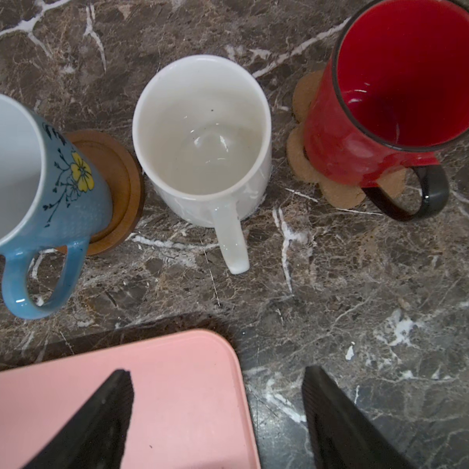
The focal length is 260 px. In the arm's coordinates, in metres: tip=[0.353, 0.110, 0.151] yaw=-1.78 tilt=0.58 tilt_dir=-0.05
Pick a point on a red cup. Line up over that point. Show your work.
Red cup: pixel (407, 85)
Going straight down, the gripper lands at: (232, 311)
Gap right in the image ≈ 0.131 m
Gap up in the image ≈ 0.162 m
Image right, in the arm's axes = (cos(yaw), sin(yaw)) = (cos(-1.78), sin(-1.78)) = (-0.208, -0.978)
Image up, in the arm's axes = (-sin(yaw), cos(yaw)) = (0.978, -0.208)
Move = gap right × image right + gap up × image up = 0.131 × (-0.208, -0.978) + 0.162 × (0.978, -0.208) = (0.131, -0.162) m
New position = tip + move = (0.353, 0.110) + (0.131, -0.162) = (0.484, -0.052) m
Distance to move = √(0.131² + (-0.162)²) = 0.208 m
Lined up before moving (within 0.02 m)? 0.208 ≥ 0.02, so no
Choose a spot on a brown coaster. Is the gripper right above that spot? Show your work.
Brown coaster: pixel (105, 152)
Going straight down, the gripper lands at: (232, 311)
Gap right in the image ≈ -0.116 m
Gap up in the image ≈ 0.136 m
Image right, in the arm's axes = (cos(yaw), sin(yaw)) = (cos(-1.78), sin(-1.78)) = (-0.208, -0.978)
Image up, in the arm's axes = (-sin(yaw), cos(yaw)) = (0.978, -0.208)
Move = gap right × image right + gap up × image up = -0.116 × (-0.208, -0.978) + 0.136 × (0.978, -0.208) = (0.157, 0.085) m
New position = tip + move = (0.353, 0.110) + (0.157, 0.085) = (0.510, 0.195) m
Distance to move = √(0.157² + 0.085²) = 0.179 m
Lined up (within 0.02 m)? 0.179 ≥ 0.02, so no
